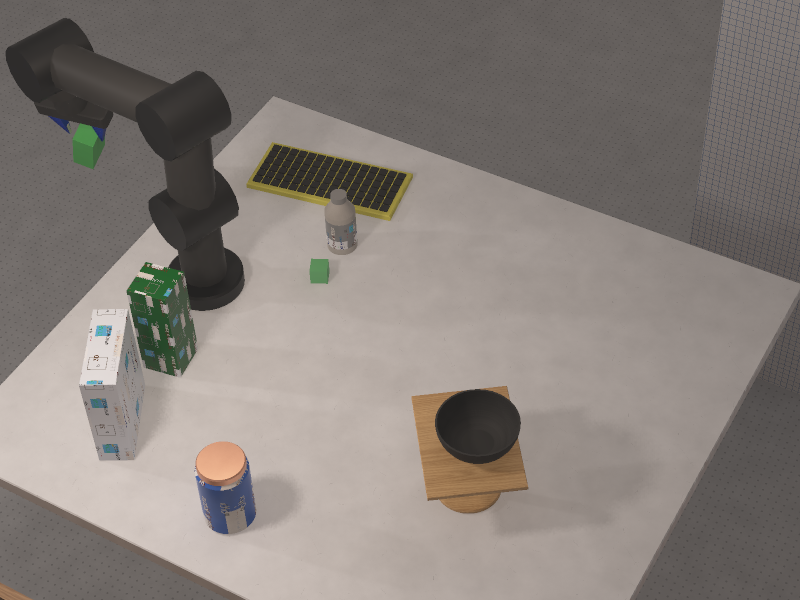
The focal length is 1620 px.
[request] Distance of the keyboard at (327, 175) from the lens? Tell me briefly.
[reply] 3.19 meters.
[request] Camera-to-box at (112, 384) range? Tell me briefly.
[reply] 2.60 meters or so.
[request] Find the distance between the bottle at (340, 224) and the camera. Tell me briefly.
[reply] 3.00 meters or so.
[request] the depth at the block at (86, 146)? Answer in a sentence.
[reply] The camera is 3.06 meters from the block at (86, 146).
